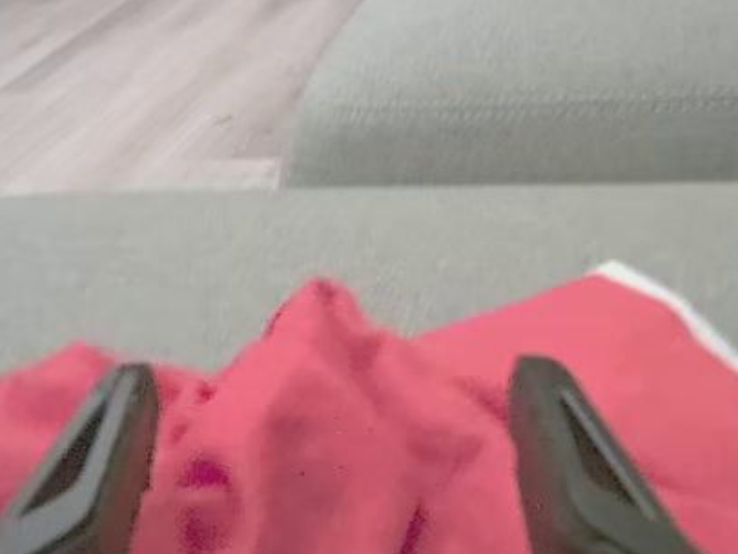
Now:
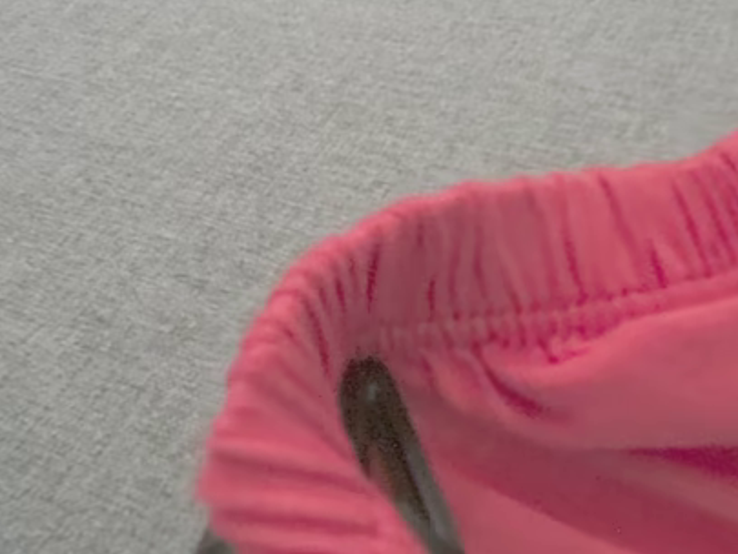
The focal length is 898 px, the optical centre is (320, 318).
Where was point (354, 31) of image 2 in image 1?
[129, 348]
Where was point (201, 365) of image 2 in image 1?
out of view
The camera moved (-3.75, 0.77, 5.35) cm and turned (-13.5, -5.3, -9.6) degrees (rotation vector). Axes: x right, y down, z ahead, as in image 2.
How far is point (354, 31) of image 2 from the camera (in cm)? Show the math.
In image 1: (129, 348)
Lens distortion: small
Corrected for the turn = (129, 348) rotated by (13.5, 5.3, 9.6) degrees = (226, 110)
Shift in x = 226 - 354 = -128 px
Pixels from centre = 226 - 320 = -94 px
Depth = (focal length · move right - pixels from centre · move ahead) / shift = (898 · (-3.75) - (-94) · 5.35) / (-128) = (-3367.5 - (-502.9)) / (-128) = -2864.6 / (-128) = 22.4 cm
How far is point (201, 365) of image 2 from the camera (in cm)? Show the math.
In image 1: out of view, so can't triangulate
Depth by eye ≈ 15.5 cm
